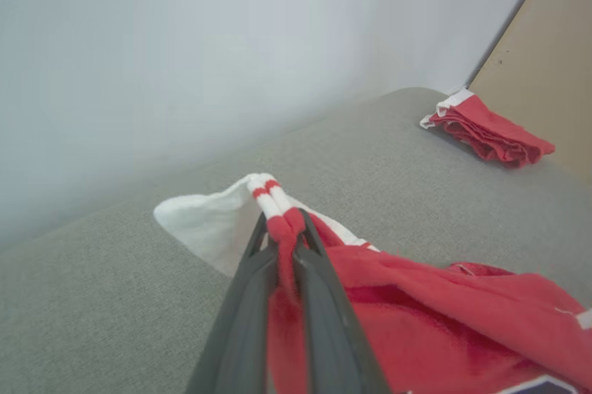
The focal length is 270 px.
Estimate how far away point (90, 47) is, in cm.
28.8
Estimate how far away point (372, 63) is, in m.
0.621
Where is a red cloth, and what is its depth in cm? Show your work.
Position in the image: (501, 142)
Edge pixels: (449, 107), (535, 162)
Size in pixels = √((535 - 449)² + (162 - 107)²) = 102 px
Actual size ≈ 13.4 cm
Depth = focal length × actual size / size in pixels = 270 × 13.4 / 102 = 35.5 cm
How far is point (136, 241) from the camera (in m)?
0.246
